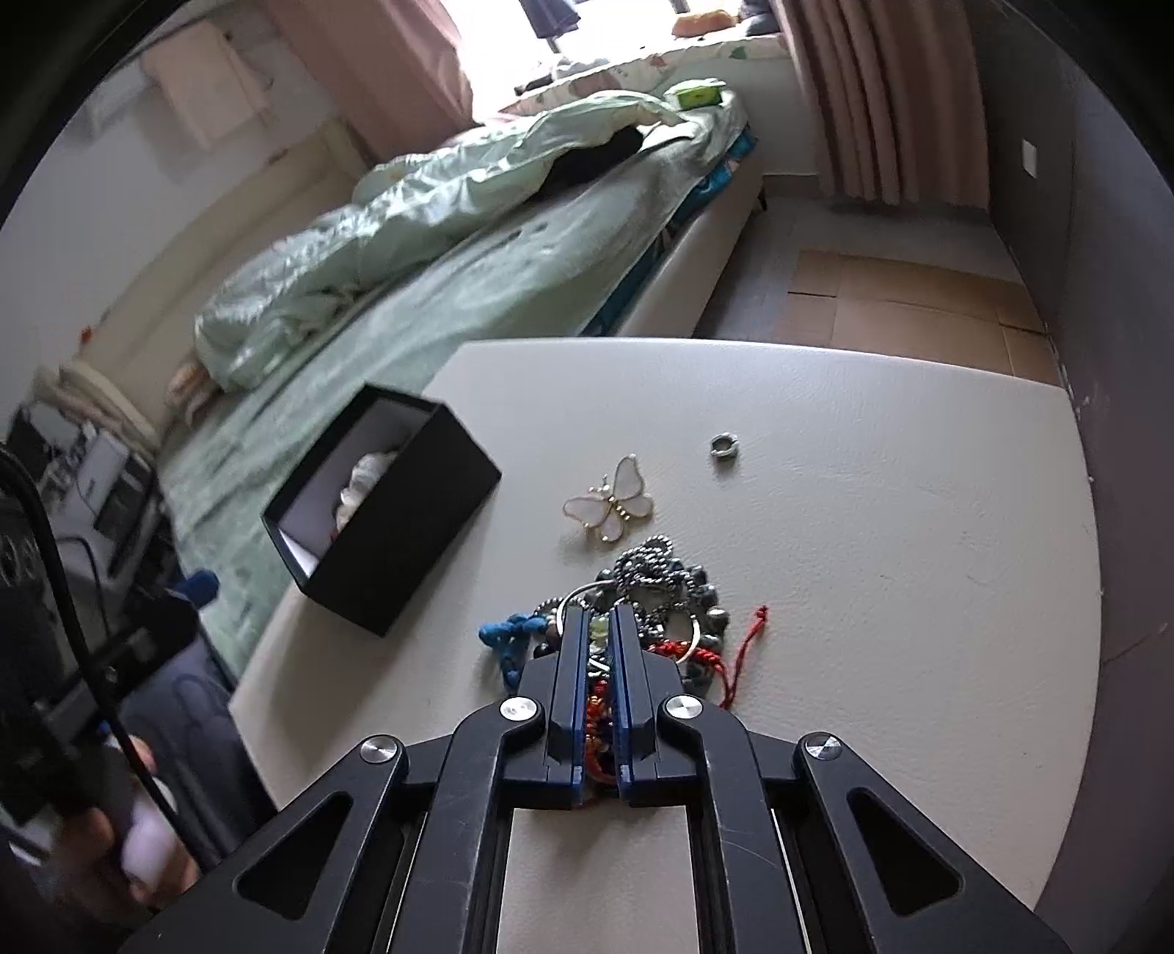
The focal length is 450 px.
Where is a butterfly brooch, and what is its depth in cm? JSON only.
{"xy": [605, 511], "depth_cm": 20.3}
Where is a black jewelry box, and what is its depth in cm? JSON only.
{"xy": [365, 571], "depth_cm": 19.7}
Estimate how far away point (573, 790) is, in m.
0.061
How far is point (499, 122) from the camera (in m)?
1.289
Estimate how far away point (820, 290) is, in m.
0.899
